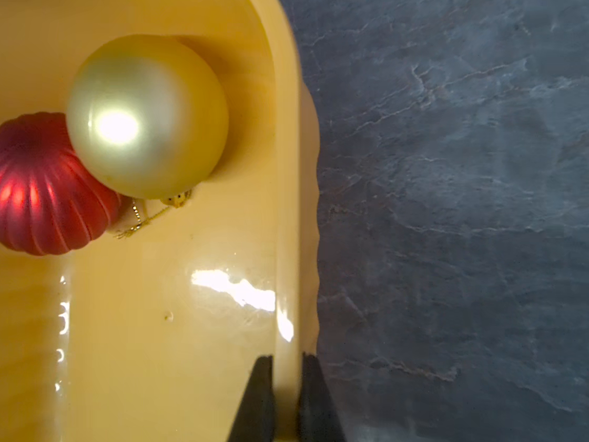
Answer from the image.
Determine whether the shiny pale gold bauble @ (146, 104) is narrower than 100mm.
Yes.
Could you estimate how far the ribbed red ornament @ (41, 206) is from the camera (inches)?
Somewhere near 5.4in.
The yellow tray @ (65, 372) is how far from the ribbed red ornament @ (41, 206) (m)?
Straight line: 0.092m.
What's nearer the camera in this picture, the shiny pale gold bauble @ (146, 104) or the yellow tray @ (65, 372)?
The shiny pale gold bauble is nearer.
